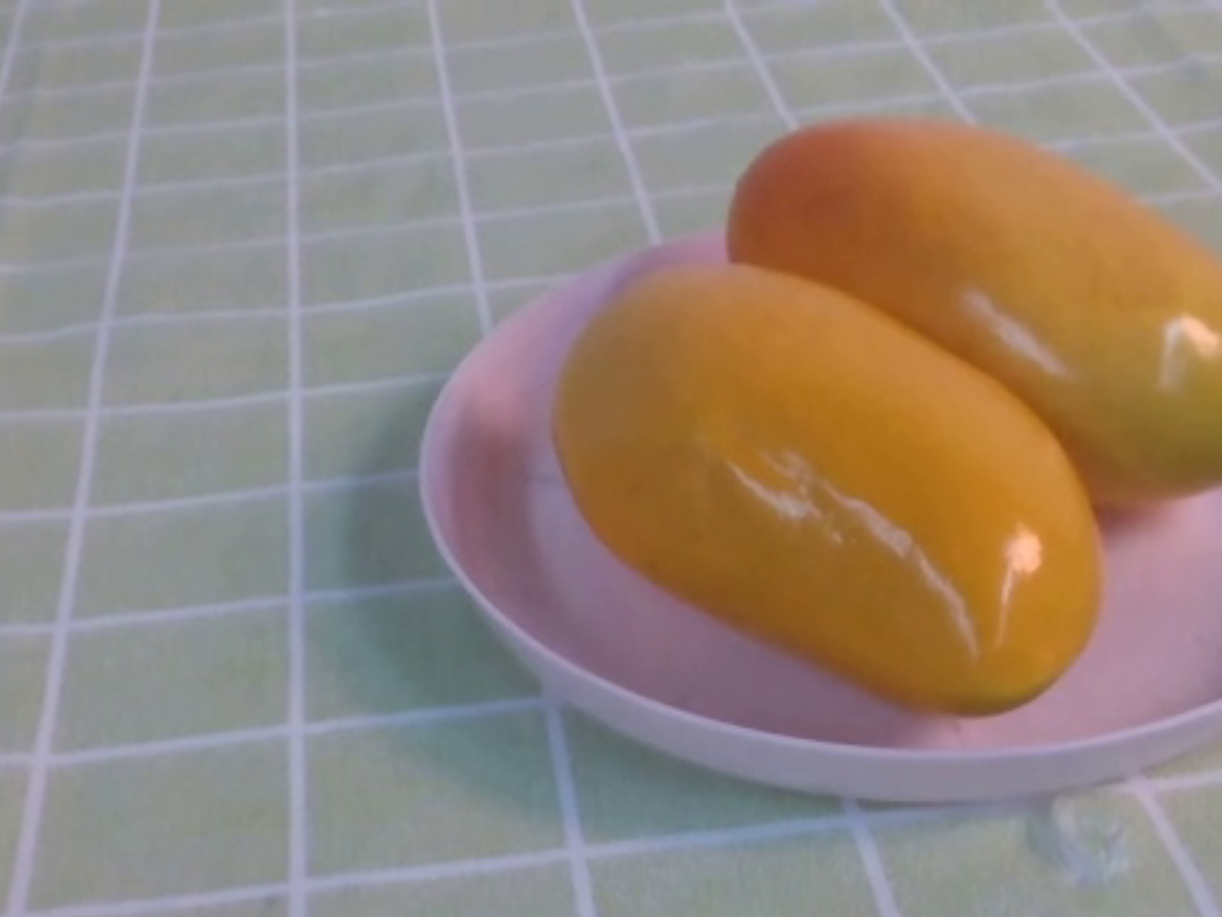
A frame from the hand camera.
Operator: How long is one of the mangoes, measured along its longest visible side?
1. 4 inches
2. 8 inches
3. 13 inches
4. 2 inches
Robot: 1
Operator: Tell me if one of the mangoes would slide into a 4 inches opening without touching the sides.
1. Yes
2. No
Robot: 1
